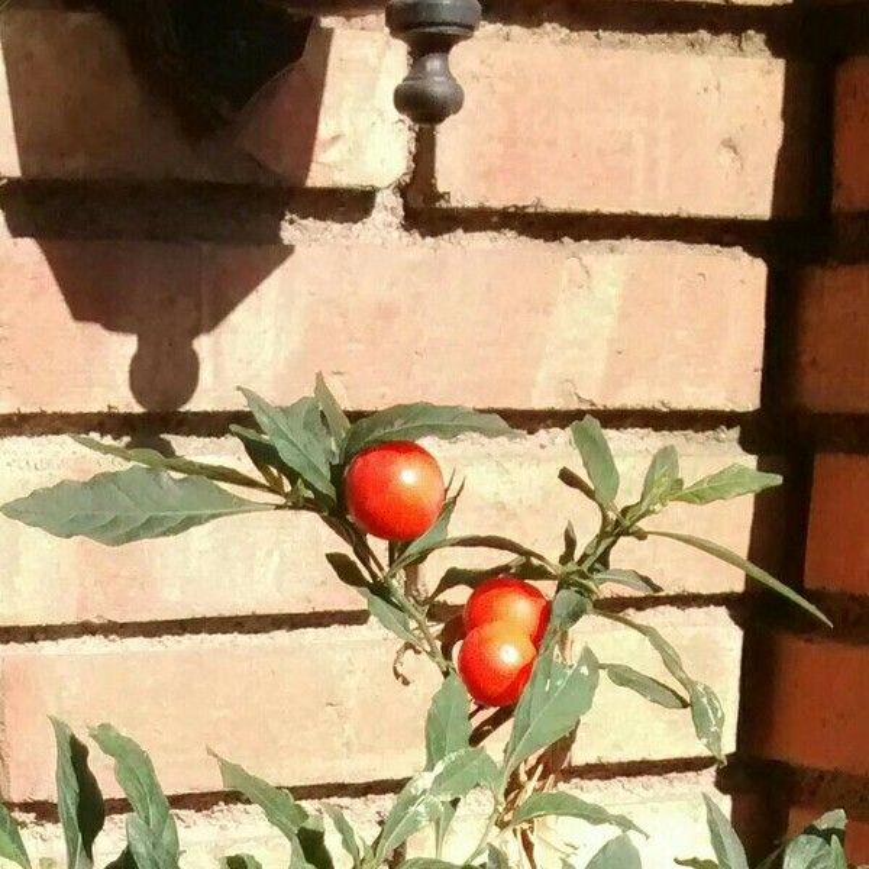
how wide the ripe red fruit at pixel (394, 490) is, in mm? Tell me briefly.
The ripe red fruit at pixel (394, 490): about 18 mm.
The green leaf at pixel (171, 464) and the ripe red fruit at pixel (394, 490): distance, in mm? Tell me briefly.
Estimated: 44 mm.
